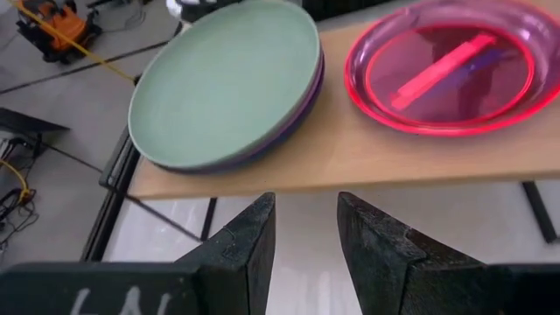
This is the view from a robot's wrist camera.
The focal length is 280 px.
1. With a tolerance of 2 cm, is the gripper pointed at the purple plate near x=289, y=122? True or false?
True.
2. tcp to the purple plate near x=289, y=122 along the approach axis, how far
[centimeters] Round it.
About 13 cm along the axis.
